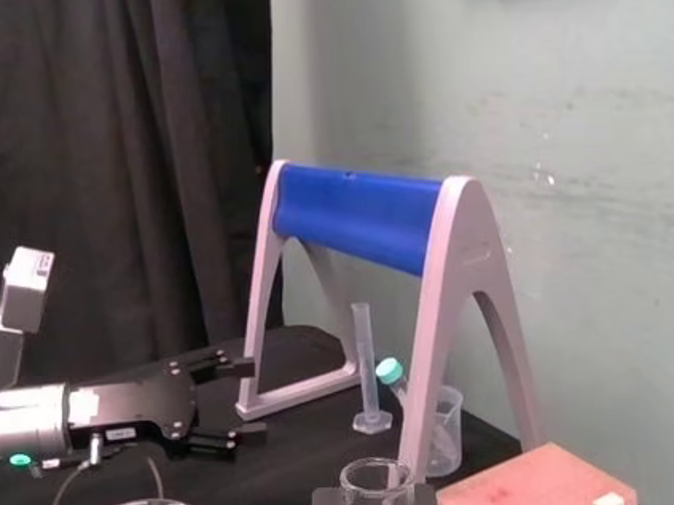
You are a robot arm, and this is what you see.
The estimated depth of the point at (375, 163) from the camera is 1.2 m.
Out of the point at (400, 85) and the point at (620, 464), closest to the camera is the point at (620, 464).
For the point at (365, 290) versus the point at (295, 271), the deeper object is the point at (295, 271).
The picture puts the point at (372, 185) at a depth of 0.5 m.
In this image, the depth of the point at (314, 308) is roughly 1.6 m.
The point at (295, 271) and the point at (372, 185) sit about 1.1 m from each other.
